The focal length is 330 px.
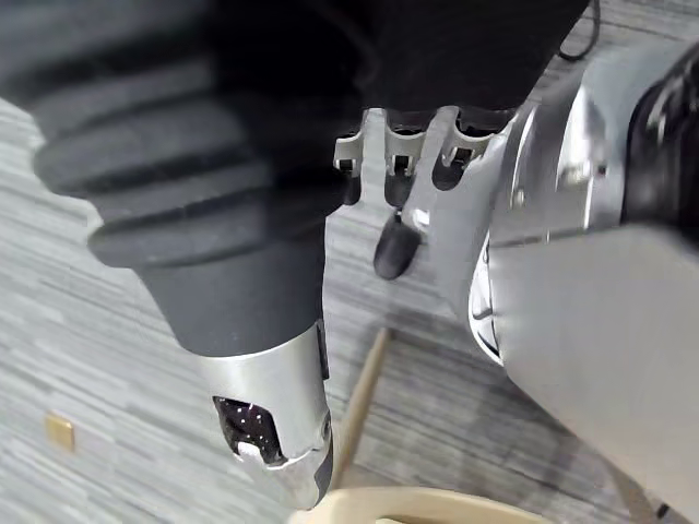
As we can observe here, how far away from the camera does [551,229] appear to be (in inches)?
5.03

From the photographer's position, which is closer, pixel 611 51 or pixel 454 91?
pixel 454 91

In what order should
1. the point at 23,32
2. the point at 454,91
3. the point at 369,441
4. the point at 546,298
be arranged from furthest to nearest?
the point at 369,441
the point at 546,298
the point at 454,91
the point at 23,32

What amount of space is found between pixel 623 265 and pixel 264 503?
926 mm

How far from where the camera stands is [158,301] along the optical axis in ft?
0.206

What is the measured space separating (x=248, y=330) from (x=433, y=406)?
66.1 centimetres

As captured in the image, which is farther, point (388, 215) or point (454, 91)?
point (388, 215)

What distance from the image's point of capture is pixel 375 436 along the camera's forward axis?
2.231 ft

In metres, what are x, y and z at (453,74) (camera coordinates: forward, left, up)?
(0.079, -0.027, 0.047)

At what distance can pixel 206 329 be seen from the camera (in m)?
0.060

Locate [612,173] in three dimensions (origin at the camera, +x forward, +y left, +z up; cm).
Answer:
(10.9, -8.9, 3.3)

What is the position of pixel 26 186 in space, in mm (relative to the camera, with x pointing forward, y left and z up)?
(789, 758, 208)

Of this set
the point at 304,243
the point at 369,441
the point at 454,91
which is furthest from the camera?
the point at 369,441

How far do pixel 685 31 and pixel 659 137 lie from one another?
2.066 feet

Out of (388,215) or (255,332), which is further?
(388,215)

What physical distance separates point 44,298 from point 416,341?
93.0 cm

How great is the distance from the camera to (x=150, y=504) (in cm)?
89.1

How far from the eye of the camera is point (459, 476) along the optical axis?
64.9cm

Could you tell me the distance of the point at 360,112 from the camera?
64 millimetres

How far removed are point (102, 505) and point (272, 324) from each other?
129.8cm

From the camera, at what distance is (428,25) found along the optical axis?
63 mm

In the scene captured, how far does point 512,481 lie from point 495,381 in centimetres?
20.5

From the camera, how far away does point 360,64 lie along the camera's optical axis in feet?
0.200
